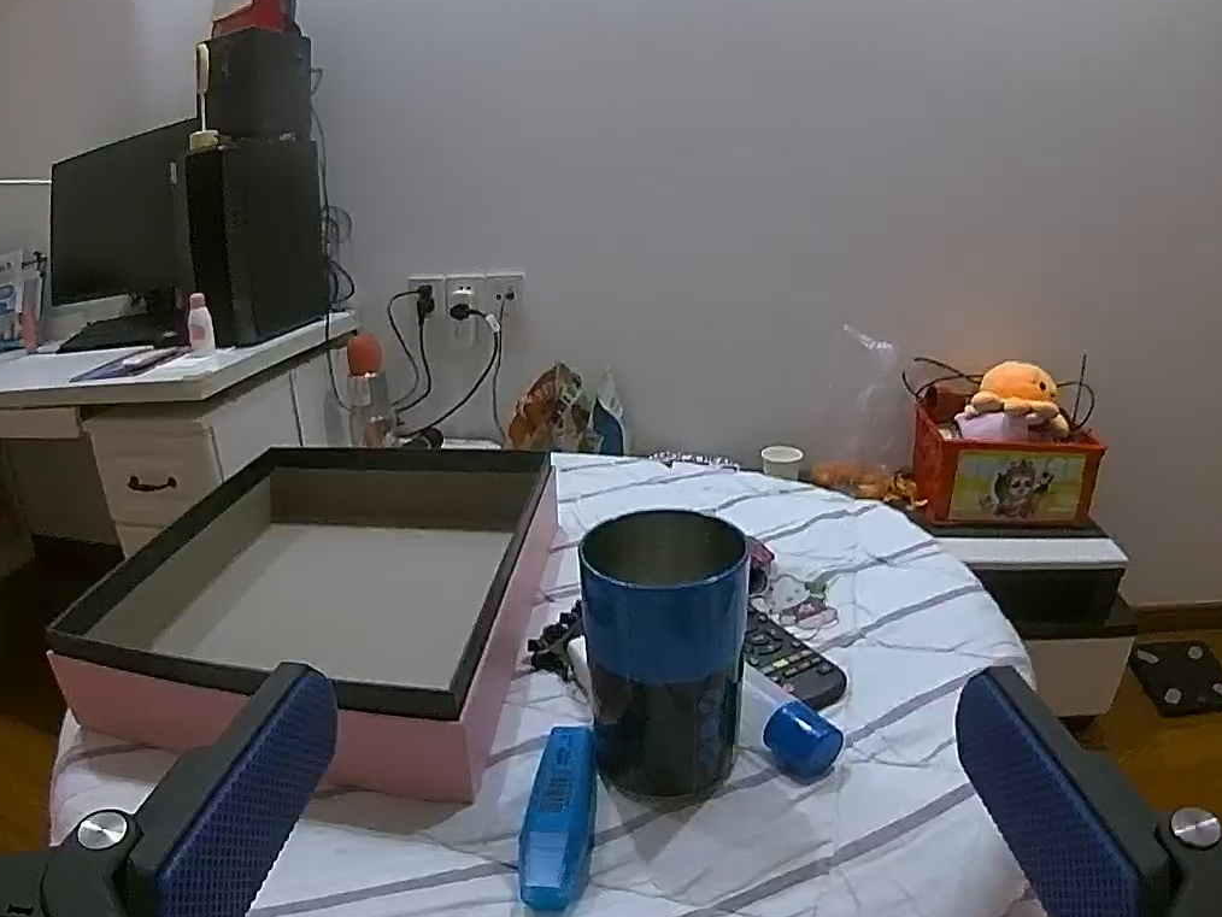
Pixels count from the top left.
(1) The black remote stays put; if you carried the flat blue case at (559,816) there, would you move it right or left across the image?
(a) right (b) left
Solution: (a)
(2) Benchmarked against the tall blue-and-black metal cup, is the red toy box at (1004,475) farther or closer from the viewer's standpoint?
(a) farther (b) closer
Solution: (a)
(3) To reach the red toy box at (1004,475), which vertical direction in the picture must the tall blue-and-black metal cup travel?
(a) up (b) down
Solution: (a)
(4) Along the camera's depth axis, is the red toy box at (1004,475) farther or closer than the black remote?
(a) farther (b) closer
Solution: (a)
